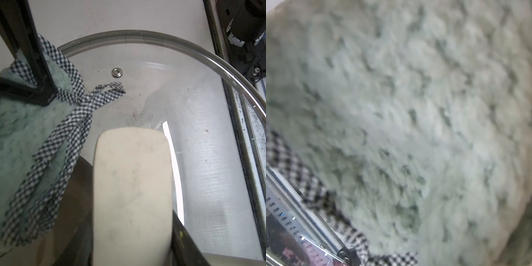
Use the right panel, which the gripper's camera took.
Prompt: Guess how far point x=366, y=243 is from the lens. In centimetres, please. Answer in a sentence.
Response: From where the picture was taken, point x=366, y=243 is about 10.2 cm away.

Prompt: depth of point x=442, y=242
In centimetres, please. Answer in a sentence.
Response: Relative to the camera, point x=442, y=242 sits at a depth of 6.3 cm.

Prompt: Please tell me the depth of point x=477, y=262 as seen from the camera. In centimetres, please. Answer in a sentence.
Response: The camera is separated from point x=477, y=262 by 5.9 cm.

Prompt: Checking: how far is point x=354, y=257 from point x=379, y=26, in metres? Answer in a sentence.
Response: The real-world distance between point x=354, y=257 and point x=379, y=26 is approximately 0.440 m.

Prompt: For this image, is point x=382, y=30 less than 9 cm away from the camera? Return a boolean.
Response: True

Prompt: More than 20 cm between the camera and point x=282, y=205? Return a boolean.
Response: True

